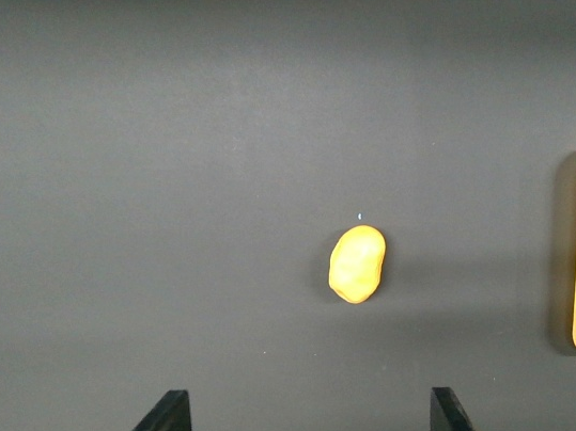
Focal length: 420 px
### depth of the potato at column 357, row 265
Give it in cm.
47.9 centimetres

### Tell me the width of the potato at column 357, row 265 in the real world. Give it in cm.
6.5 centimetres

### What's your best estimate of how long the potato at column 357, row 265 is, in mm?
93 millimetres

